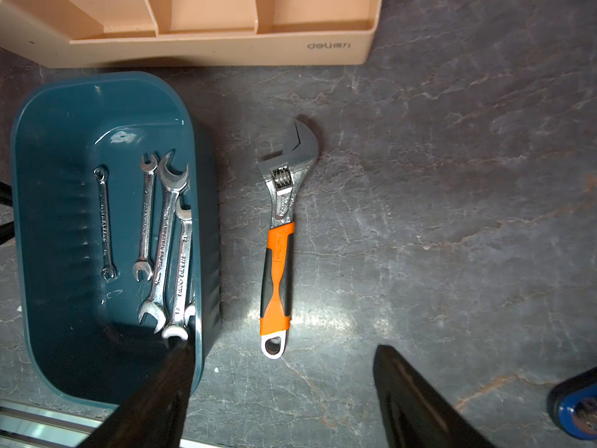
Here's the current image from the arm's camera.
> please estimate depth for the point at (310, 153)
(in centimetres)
about 22 cm
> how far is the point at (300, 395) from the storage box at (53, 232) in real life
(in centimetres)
about 28 cm
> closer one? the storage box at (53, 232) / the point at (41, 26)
the point at (41, 26)
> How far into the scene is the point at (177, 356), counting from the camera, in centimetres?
about 8 cm
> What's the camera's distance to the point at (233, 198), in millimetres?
about 241 mm
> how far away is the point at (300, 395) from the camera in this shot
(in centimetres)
about 25 cm
